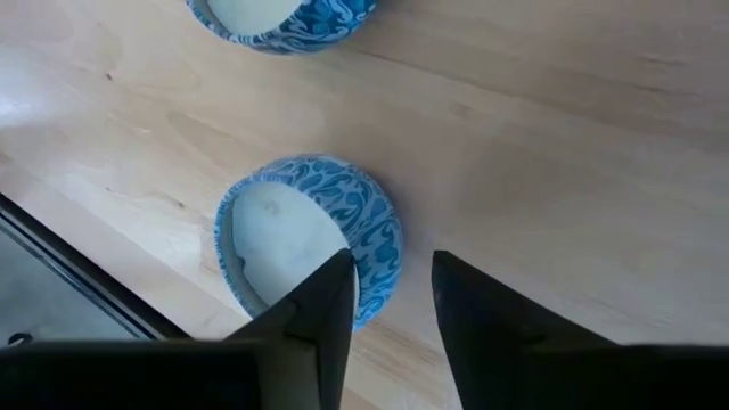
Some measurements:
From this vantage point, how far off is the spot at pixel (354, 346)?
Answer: 16.3cm, roughly.
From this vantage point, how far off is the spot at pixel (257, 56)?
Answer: 14.1cm, roughly.
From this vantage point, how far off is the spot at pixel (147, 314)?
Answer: 25.0cm, roughly.
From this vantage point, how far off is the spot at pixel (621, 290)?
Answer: 10.5cm, roughly.
